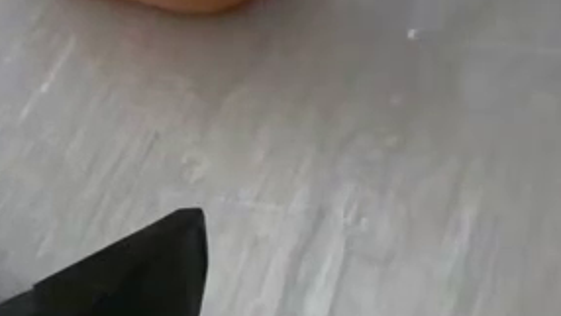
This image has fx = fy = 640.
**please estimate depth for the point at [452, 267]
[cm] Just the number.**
21.6

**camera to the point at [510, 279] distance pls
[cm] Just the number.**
21.0

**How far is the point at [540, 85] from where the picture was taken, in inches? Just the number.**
9.4

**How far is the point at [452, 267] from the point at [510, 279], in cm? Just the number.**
2.0

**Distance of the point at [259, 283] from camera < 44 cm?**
yes

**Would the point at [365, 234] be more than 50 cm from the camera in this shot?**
no

